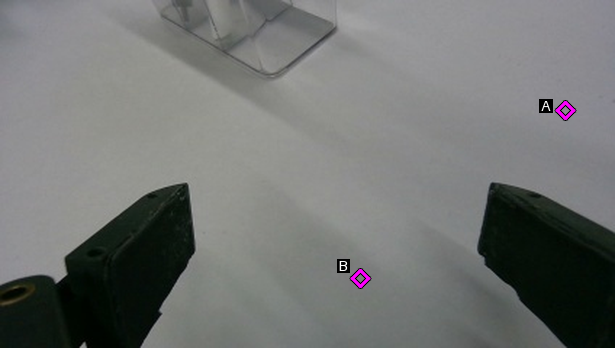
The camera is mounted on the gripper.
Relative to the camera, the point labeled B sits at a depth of 4.5 inches.
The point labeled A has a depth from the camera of 5.5 inches.
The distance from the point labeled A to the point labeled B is 4.7 inches.
